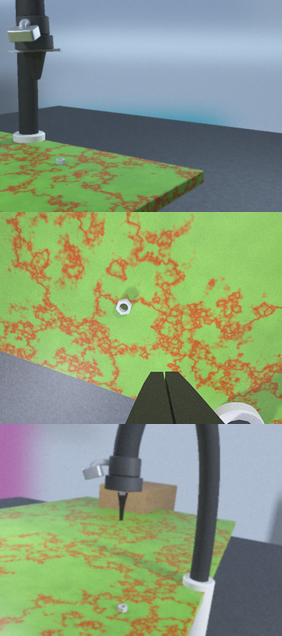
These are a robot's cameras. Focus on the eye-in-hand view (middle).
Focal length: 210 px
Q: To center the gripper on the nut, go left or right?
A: left
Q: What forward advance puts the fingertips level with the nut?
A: 19.4 centimeters
